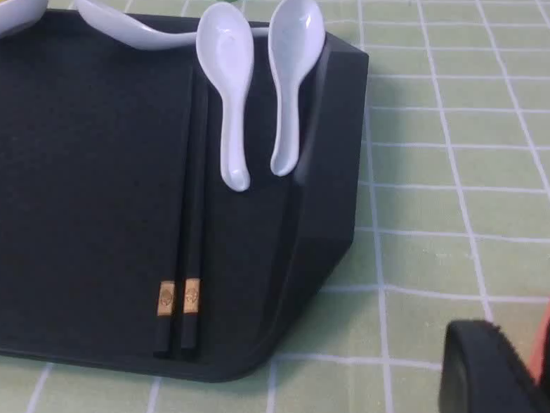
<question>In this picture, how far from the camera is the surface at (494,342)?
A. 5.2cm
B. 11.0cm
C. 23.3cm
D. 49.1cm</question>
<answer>B. 11.0cm</answer>
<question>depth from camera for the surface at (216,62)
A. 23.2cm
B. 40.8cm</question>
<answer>B. 40.8cm</answer>
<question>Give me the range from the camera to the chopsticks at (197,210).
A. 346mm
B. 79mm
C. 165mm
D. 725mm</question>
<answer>A. 346mm</answer>
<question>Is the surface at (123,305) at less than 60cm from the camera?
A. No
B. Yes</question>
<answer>B. Yes</answer>
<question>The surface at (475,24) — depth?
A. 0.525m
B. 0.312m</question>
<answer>A. 0.525m</answer>
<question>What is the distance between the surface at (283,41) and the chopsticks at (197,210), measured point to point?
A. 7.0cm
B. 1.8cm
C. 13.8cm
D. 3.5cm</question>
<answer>C. 13.8cm</answer>
